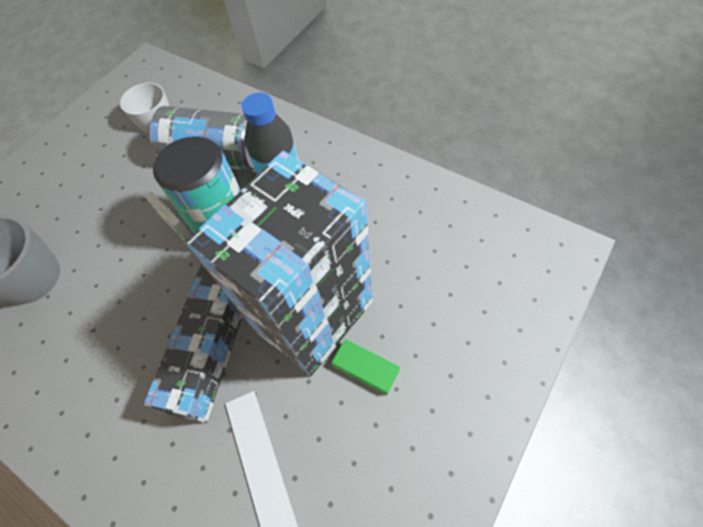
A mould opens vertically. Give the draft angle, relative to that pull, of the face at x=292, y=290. about 1°
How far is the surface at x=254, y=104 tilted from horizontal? about 0°
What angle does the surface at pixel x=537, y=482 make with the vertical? about 90°
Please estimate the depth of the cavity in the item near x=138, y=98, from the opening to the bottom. about 0.04 meters
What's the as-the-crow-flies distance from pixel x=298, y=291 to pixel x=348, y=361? about 0.15 meters
